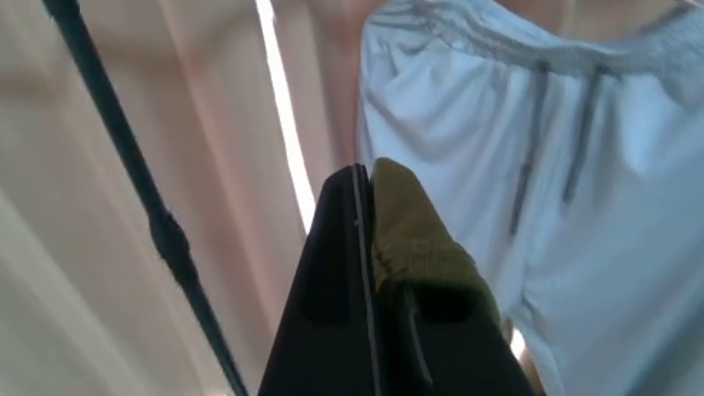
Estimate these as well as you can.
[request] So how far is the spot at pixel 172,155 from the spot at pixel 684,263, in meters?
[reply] about 0.613 meters
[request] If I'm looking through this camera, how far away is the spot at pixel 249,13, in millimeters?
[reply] about 522 millimeters
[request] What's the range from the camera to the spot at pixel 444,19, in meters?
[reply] about 0.476 meters
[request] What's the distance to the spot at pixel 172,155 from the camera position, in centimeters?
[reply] about 64.8 centimeters
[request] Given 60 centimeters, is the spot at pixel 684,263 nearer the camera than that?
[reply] yes
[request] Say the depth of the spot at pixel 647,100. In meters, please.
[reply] about 0.399 meters
